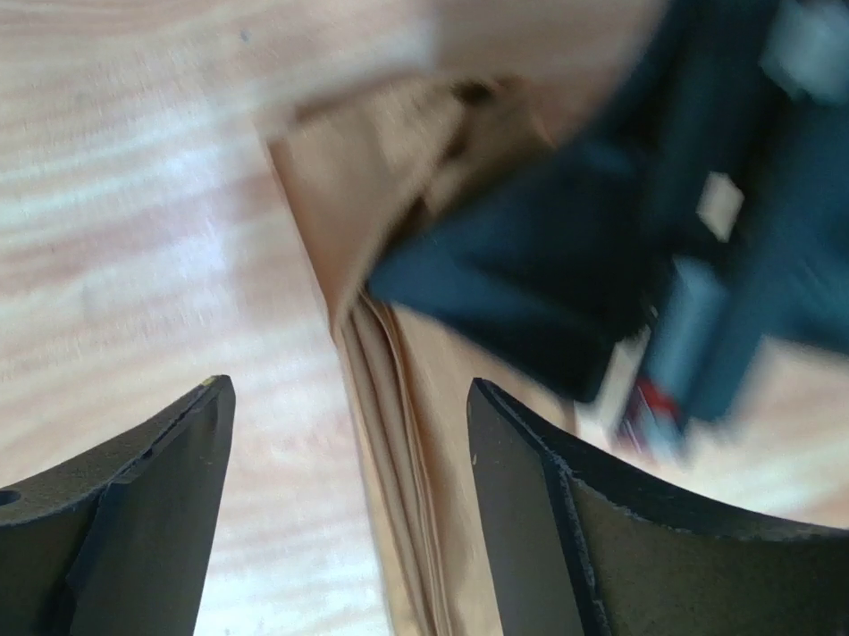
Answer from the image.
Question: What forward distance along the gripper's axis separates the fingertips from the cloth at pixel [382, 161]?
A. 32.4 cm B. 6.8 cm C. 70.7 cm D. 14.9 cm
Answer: B

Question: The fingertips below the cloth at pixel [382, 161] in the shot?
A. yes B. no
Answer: A

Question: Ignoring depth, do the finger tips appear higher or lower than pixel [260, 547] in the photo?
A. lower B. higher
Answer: B

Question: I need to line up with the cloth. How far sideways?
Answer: 0.9 cm right

